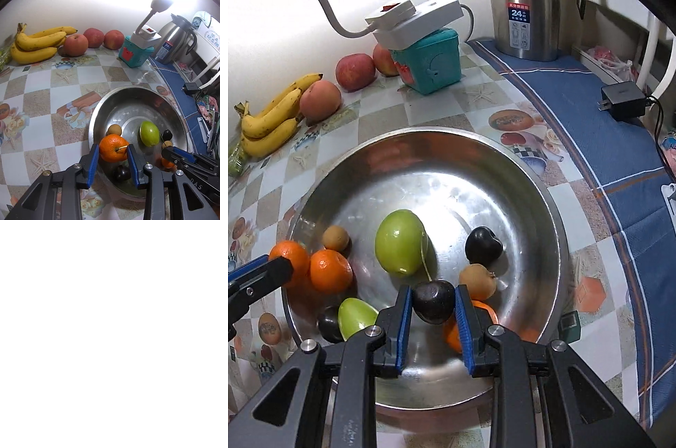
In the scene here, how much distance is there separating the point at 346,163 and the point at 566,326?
242 mm

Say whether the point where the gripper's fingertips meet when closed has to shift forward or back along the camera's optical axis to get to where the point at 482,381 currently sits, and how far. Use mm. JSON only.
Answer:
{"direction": "back", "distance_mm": 18}

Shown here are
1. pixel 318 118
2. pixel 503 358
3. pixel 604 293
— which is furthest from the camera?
pixel 318 118

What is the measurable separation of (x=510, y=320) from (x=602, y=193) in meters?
0.15

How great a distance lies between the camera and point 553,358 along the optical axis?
2.38 inches

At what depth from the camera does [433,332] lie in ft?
0.48

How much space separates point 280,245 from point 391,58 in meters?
0.32

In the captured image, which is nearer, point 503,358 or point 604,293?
point 503,358

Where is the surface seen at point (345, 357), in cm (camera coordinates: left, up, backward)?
(3.6, -4.7, -5.6)

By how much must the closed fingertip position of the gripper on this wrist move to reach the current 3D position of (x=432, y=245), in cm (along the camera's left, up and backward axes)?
(0.4, 2.7, -4.6)

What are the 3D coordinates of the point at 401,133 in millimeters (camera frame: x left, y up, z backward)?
(46, 85, -183)

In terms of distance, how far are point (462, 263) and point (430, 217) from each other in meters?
0.05

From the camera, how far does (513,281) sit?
0.497 feet

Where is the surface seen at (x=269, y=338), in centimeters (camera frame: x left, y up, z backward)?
(21.0, -13.1, -14.9)

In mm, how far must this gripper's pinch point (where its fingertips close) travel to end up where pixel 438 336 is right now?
44

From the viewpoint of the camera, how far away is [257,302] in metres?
0.17

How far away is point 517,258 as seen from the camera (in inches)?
6.18

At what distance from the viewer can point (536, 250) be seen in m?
0.14

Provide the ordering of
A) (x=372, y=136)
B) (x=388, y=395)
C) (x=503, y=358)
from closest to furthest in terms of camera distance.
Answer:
(x=503, y=358) < (x=388, y=395) < (x=372, y=136)

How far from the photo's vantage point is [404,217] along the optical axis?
149 mm

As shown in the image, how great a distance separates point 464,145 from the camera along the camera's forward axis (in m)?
0.17

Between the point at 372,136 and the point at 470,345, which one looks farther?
the point at 372,136

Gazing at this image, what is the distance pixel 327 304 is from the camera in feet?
0.52

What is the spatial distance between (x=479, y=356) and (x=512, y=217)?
0.12 m

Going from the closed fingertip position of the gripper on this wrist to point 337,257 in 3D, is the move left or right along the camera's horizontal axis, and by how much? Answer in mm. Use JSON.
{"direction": "left", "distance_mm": 79}

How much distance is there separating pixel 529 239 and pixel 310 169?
27.1 centimetres

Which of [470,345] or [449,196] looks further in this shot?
[449,196]
